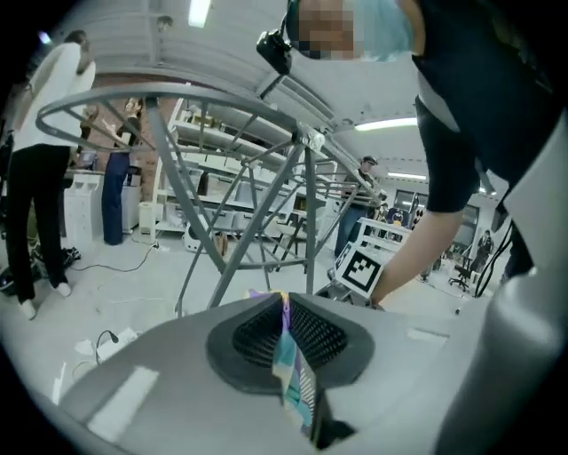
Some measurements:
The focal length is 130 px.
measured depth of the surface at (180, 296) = 2ft.
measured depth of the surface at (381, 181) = 16ft.
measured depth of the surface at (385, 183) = 16ft.
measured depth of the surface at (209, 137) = 5ft.
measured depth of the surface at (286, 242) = 7ft.
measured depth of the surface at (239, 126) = 6ft.
